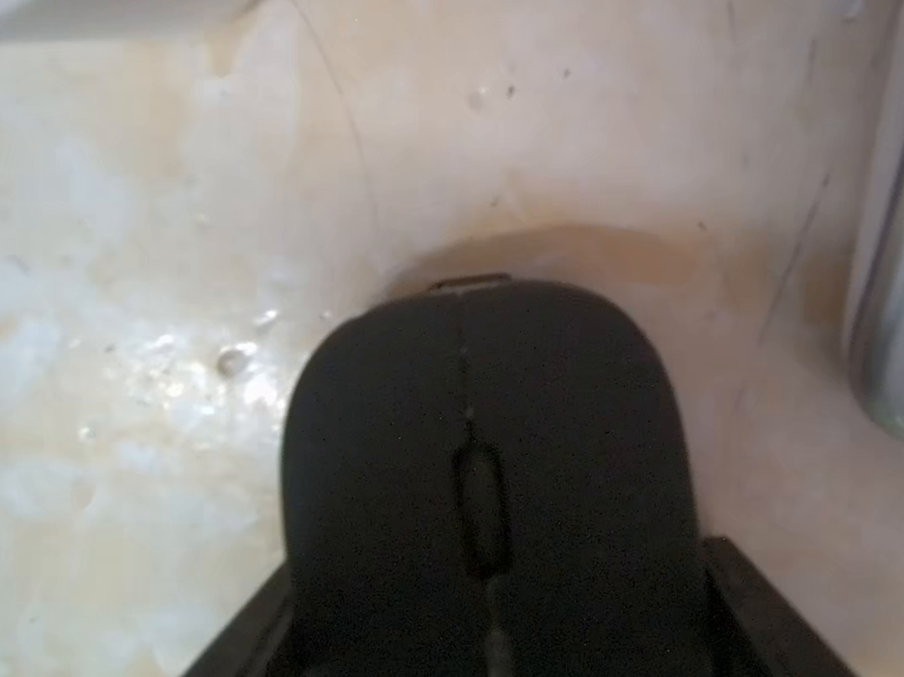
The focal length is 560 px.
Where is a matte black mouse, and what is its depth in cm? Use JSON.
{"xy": [490, 496], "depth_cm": 7.3}
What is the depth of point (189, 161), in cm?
8.5
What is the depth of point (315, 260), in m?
0.088
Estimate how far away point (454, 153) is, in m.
0.085
